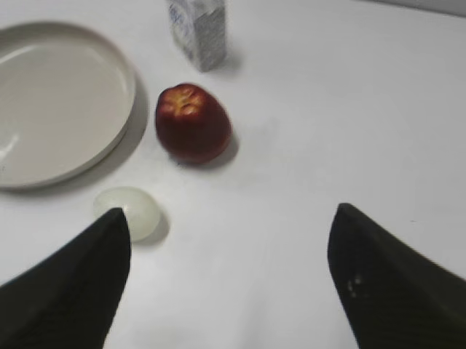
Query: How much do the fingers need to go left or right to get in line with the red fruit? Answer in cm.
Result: Probably 2.6 cm to the left.
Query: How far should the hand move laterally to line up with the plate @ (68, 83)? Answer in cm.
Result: It comes to 14.9 cm to the left.
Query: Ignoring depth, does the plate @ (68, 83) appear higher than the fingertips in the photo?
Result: Yes.
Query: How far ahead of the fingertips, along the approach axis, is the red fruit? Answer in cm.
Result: Estimated 16.3 cm.
